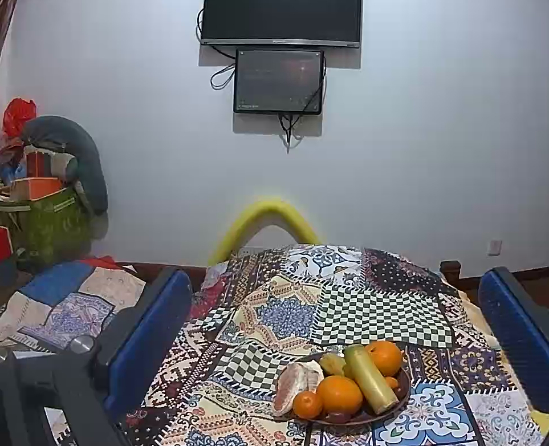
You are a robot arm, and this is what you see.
Which of these is closer to the viewer: the green bag at (45, 222) or the small mandarin at (308, 405)?
The small mandarin, it seems.
What's the camera depth reading for the smaller screen at (277, 81) (centimetres)?
That's 144 centimeters.
Measure the black TV at (282, 3) to the smaller screen at (277, 81), straight line. Report lengths in centimetres.
That's roughly 36 centimeters.
How far back from the lens is the large orange at (339, 394) (centimetres)?
Depth: 41 centimeters.
What's the straight distance from the large orange at (339, 394) over to the spot at (192, 128) (centimetres)?
I get 144 centimeters.
